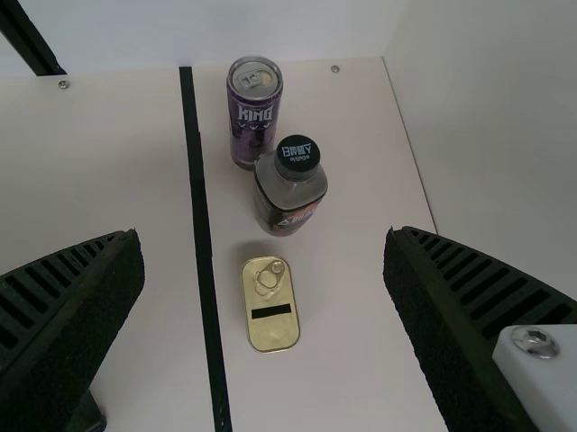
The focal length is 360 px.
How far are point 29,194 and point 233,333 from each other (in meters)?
0.306

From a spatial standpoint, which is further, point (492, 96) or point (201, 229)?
point (201, 229)

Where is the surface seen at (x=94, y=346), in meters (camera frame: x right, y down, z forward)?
(-0.046, 0.031, 0.084)

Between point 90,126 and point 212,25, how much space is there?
0.213 m

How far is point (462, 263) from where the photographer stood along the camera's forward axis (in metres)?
0.091

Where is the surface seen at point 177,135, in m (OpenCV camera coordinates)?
(-0.154, -0.111, 0.487)

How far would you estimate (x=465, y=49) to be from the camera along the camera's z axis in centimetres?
39.8

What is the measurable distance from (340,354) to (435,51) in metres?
0.396

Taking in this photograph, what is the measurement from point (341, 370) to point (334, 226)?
17.6 cm

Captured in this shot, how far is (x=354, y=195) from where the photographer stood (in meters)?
0.488

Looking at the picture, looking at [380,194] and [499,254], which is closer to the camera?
[499,254]

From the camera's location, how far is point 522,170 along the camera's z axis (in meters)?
0.343

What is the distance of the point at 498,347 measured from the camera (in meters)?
0.063

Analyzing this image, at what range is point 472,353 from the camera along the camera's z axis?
0.215 feet

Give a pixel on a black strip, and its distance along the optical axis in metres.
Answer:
[204, 243], 0.442 metres

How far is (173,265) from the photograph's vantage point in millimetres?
428

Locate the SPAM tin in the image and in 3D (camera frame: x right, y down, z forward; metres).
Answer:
[270, 303], at (-0.020, 0.095, 0.383)

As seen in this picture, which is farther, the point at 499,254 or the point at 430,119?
the point at 430,119

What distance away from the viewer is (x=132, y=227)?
0.437 metres
